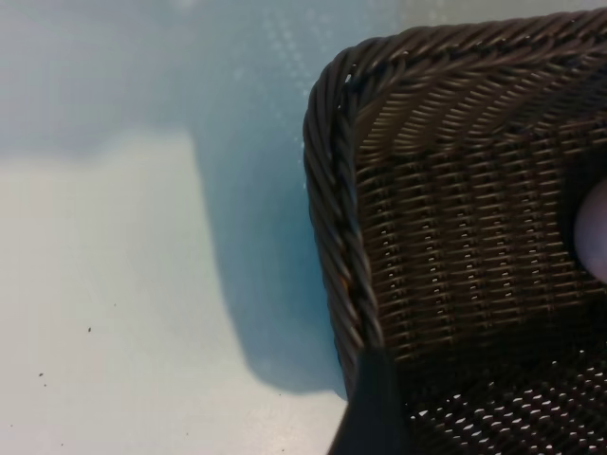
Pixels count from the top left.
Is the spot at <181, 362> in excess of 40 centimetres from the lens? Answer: nope
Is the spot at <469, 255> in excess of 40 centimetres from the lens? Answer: nope
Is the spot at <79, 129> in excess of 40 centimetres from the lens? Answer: nope
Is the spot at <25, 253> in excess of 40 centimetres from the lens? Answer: nope
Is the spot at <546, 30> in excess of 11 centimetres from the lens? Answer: yep
